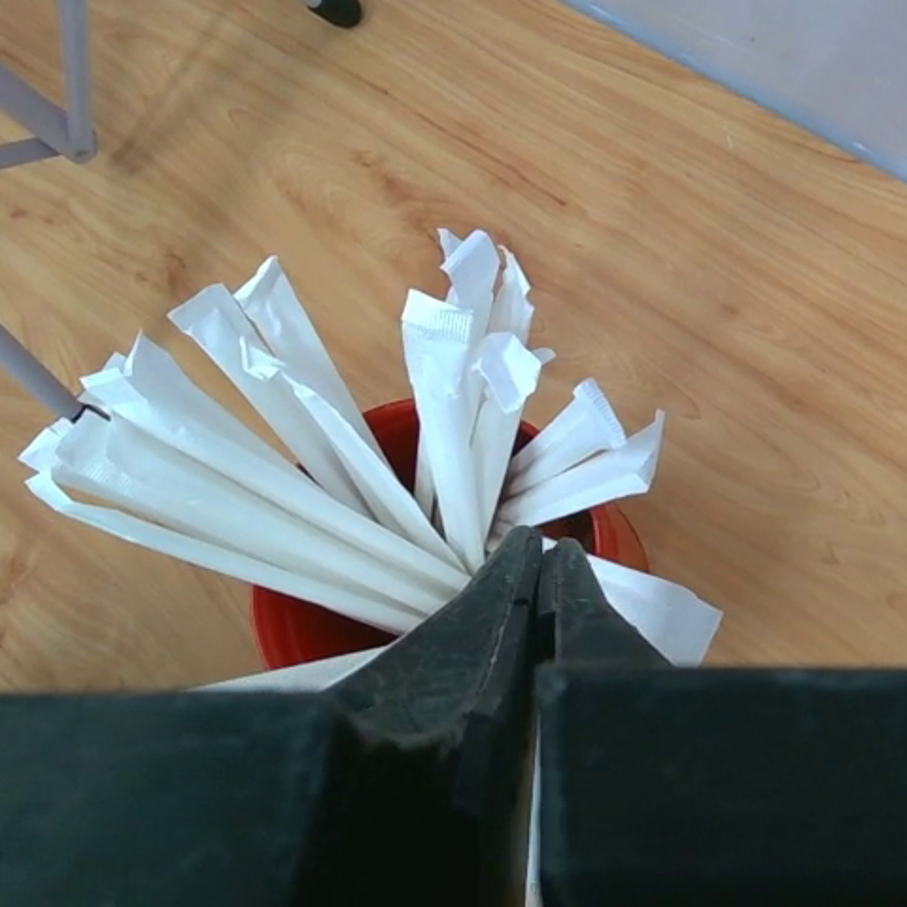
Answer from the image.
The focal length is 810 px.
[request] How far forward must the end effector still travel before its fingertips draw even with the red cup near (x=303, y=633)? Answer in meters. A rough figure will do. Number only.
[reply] 0.03
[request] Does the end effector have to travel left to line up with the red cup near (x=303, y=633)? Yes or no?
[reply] Yes.
